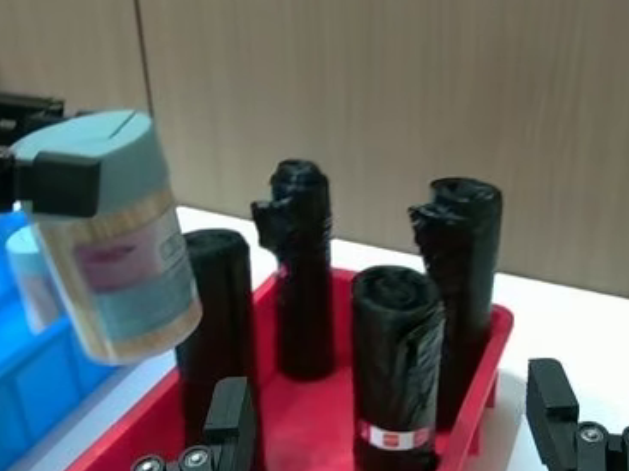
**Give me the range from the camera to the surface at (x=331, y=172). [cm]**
67.3 centimetres, roughly.

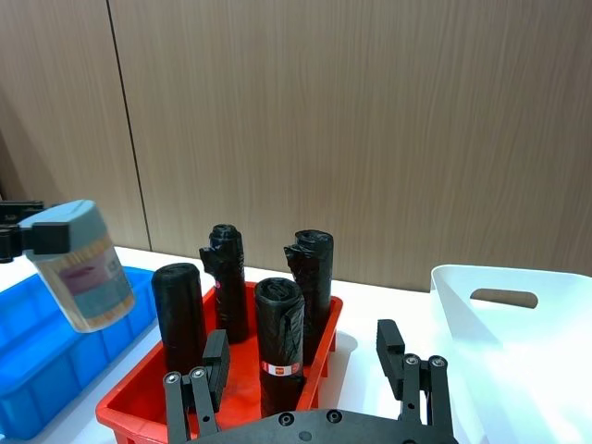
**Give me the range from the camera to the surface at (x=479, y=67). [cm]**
47.1 centimetres, roughly.

